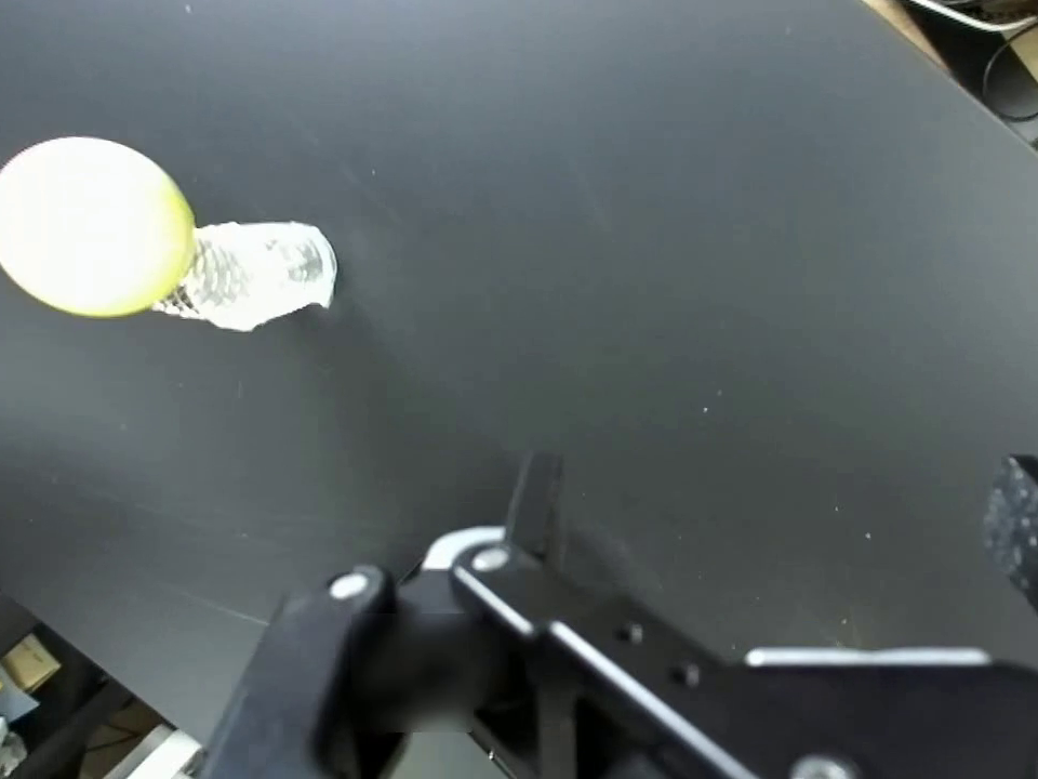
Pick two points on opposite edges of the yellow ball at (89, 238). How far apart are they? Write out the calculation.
True size ≈ 7.2 cm
Edge pixels: (89, 139), (89, 315)
Apparent size = 315 - 139 = 176 px
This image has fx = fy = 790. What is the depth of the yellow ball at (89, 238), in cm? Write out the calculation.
Distance = focal length · true size / apparent size = 790 · 7.2 / 176 = 32.3 cm
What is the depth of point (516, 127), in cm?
43.7
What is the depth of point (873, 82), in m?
0.395
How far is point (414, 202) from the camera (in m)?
0.462
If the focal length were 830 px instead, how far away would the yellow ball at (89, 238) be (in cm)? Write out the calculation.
Distance = focal length · true size / apparent size = 830 · 7.2 / 176 = 34.0 cm
